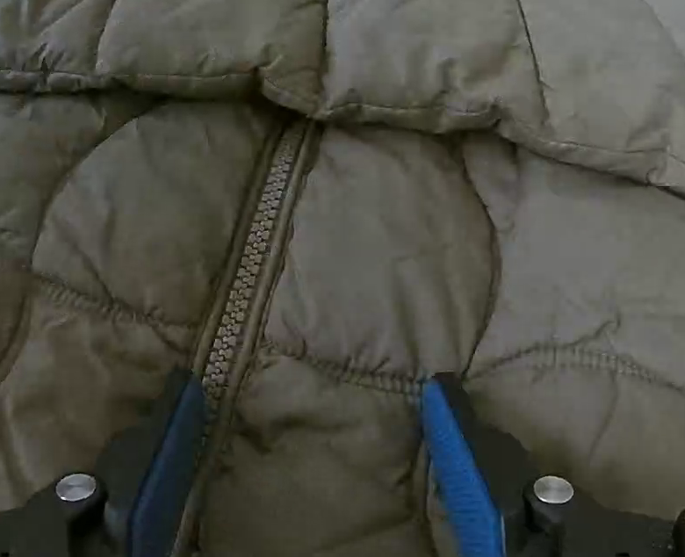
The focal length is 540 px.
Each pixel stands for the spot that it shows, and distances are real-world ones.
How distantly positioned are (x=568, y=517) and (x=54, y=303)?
0.116 metres

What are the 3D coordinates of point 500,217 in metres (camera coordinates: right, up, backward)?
(0.042, 0.016, -0.140)

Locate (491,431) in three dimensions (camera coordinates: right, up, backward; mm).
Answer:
(27, -28, -94)

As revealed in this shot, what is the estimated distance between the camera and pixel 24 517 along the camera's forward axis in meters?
0.065

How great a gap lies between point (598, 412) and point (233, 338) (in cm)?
8.4

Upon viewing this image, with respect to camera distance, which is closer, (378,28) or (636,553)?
(636,553)

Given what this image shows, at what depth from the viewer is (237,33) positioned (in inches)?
5.95

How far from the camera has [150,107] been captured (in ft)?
0.514

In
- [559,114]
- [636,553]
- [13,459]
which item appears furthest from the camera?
[559,114]

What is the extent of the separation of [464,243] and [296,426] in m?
0.063

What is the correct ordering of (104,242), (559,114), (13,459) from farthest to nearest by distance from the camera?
1. (559,114)
2. (104,242)
3. (13,459)

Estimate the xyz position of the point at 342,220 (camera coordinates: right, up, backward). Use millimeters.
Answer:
(0, 15, -138)

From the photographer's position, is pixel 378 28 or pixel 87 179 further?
pixel 378 28

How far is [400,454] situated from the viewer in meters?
0.104

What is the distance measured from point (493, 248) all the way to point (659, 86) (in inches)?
3.61

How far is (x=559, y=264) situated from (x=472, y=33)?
0.082 meters

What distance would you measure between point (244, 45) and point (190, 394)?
0.105 meters

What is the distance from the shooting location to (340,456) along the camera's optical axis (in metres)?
0.102

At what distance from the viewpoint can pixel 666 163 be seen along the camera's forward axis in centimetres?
14.6

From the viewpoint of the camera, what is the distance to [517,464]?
0.280 feet

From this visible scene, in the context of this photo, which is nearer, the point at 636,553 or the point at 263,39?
the point at 636,553

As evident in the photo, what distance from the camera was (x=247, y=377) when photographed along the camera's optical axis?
113 millimetres

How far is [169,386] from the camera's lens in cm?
10.4
